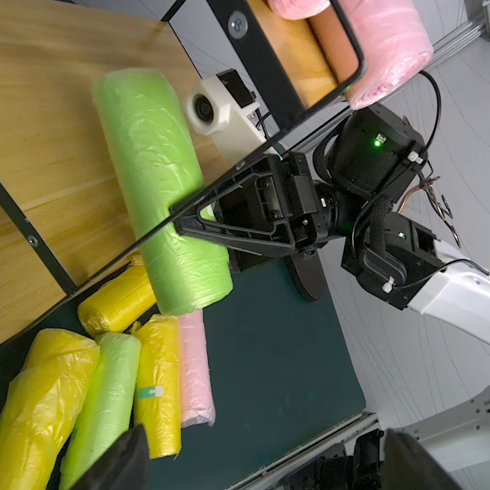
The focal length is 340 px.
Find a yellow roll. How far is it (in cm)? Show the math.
Pixel: (47, 390)
Edges: (0, 416), (63, 443)
Size in the image = √((63 − 0)² + (443 − 416)²) = 69 px
Physical size ≈ 5.3 cm
Distance from the camera = focal length × physical size ÷ size in the image = 340 × 5.3 ÷ 69 = 26.1 cm
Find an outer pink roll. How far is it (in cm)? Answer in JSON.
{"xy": [196, 384], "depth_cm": 40.6}
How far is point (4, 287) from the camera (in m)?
0.322
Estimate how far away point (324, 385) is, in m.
0.712
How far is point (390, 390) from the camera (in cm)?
82.3
